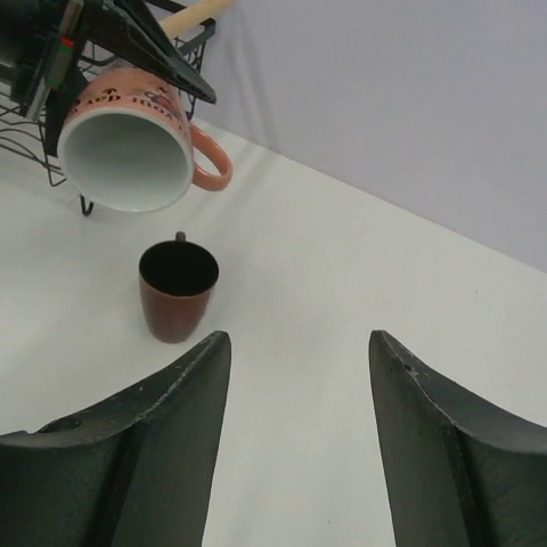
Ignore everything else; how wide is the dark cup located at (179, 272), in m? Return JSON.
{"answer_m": 0.063}
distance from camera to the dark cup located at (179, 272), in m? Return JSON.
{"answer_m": 0.414}
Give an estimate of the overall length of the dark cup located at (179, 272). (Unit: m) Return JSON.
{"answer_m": 0.090}
